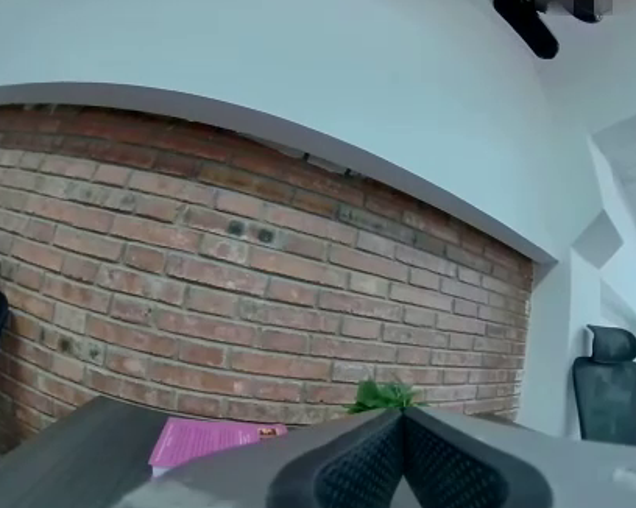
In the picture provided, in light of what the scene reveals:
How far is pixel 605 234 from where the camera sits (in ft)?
1.660

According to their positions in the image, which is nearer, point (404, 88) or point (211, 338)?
point (211, 338)

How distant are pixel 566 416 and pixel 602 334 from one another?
0.363 m

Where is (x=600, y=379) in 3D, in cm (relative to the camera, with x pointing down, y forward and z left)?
(44.0, 36.4, -98.3)

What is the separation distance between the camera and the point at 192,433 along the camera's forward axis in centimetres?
35.0

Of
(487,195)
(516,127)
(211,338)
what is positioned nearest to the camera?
(211,338)

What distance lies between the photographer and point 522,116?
0.717 meters

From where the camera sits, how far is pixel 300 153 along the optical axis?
612 mm

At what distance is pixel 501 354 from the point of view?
625mm

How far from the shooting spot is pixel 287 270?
1.847ft

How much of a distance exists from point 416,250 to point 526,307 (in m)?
0.597

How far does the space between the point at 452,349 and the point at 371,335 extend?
0.286 meters

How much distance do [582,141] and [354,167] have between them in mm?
1051

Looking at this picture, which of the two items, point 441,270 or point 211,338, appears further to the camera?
point 441,270

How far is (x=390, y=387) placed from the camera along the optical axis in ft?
1.314

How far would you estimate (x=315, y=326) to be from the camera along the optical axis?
0.548 metres

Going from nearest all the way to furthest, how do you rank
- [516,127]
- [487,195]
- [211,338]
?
[211,338]
[487,195]
[516,127]

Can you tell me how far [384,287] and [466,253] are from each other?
0.339m

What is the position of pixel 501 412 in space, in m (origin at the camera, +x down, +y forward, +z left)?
(0.603, 0.578, -0.657)

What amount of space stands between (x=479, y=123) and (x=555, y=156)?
55.3cm

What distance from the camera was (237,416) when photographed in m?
0.471

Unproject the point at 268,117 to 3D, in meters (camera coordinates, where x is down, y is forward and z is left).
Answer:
(-0.288, 0.492, 0.115)

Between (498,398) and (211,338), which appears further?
(498,398)
